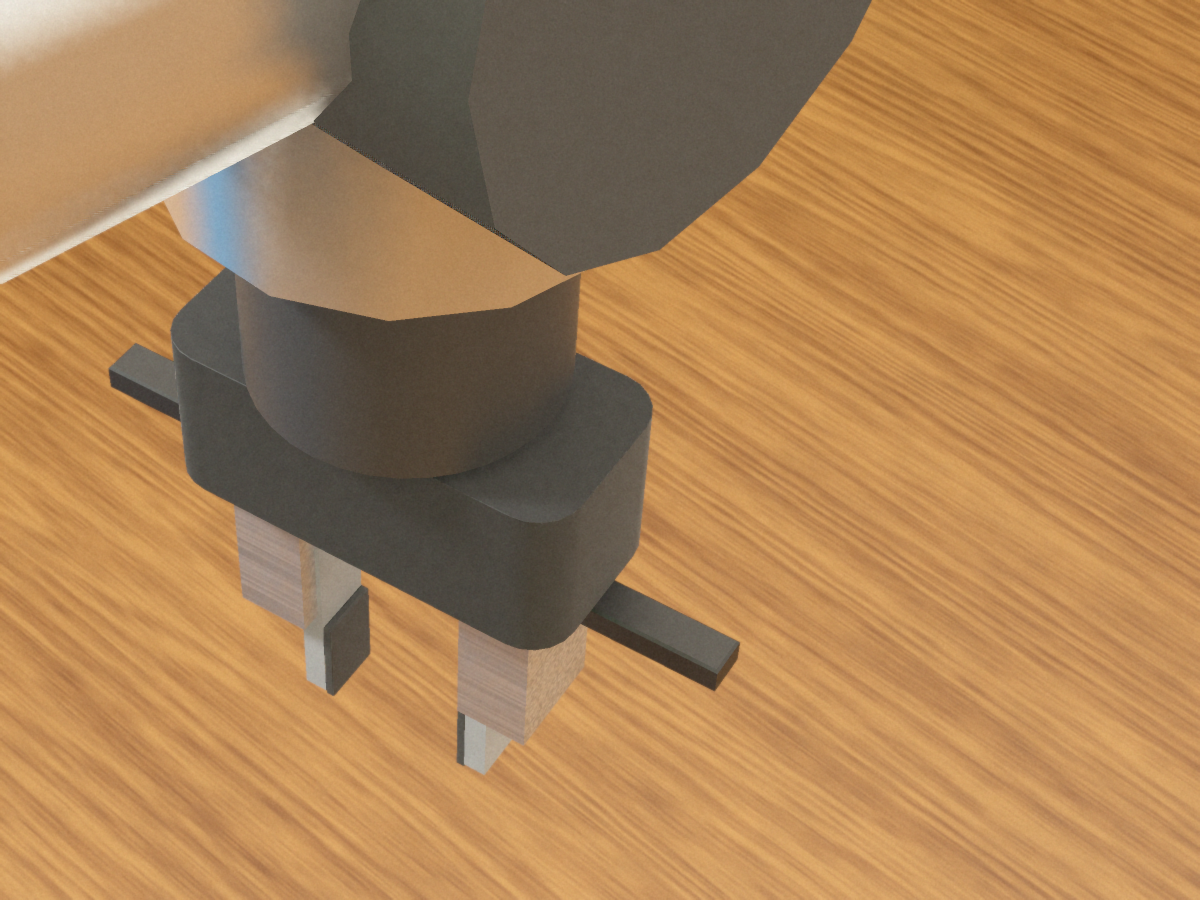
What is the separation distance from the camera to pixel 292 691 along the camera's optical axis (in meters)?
1.637

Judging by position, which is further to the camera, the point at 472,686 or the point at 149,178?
the point at 472,686

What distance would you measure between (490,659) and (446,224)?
0.398ft

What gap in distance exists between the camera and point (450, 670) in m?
1.657

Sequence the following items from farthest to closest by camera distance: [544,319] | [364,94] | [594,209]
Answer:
[544,319], [594,209], [364,94]

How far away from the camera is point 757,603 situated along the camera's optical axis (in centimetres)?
171.3

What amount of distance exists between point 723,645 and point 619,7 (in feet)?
0.511

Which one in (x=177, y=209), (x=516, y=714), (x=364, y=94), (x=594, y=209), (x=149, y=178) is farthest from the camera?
(x=516, y=714)

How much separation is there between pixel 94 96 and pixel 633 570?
1.500 meters

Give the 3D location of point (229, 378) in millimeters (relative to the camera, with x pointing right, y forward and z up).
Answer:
(-62, 396, 12)

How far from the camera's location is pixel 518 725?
1.423 ft

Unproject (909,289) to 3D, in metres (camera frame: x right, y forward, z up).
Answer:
(0.256, 1.949, 0.133)

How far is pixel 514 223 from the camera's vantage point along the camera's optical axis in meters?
0.284

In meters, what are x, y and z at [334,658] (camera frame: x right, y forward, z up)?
(-0.052, 0.464, -0.041)

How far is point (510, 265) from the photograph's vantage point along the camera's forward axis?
33.3 centimetres

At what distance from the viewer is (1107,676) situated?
1685mm

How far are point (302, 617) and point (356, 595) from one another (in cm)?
1.6

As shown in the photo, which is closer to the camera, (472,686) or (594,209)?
(594,209)

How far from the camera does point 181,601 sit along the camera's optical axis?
168.5cm

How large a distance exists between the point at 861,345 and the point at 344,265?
5.221ft

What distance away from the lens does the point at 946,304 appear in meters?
1.939

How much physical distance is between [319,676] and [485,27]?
0.778 ft
